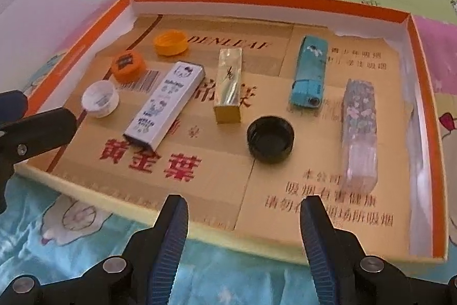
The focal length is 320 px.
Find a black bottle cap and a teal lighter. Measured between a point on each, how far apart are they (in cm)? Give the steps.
Black bottle cap: pixel (270, 136), depth ≈ 20.5 cm
Teal lighter: pixel (308, 87), depth ≈ 22.2 cm
Gap in the image plane ≈ 4.4 cm
Depth gap = 22.2 - 20.5 = 1.7 cm
Distance = √(gap in the image plane² + depth gap²) = √(4.4² + 1.7²) = 4.7 cm
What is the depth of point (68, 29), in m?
0.353
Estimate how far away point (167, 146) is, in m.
0.216
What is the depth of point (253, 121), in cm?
20.9
